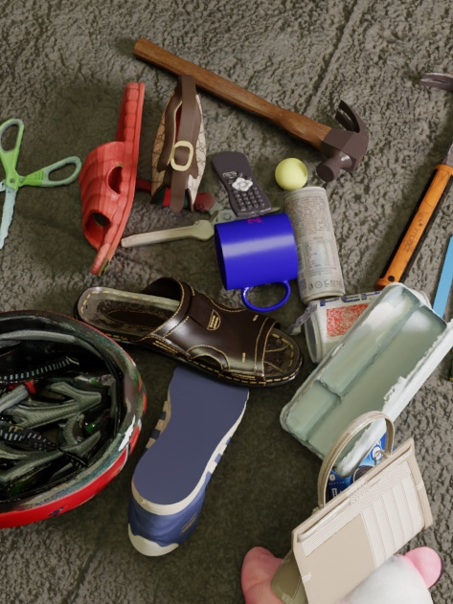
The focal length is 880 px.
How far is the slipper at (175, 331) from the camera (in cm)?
97.9
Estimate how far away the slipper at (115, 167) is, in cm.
103.1
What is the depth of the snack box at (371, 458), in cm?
99.6
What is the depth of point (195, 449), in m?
0.91
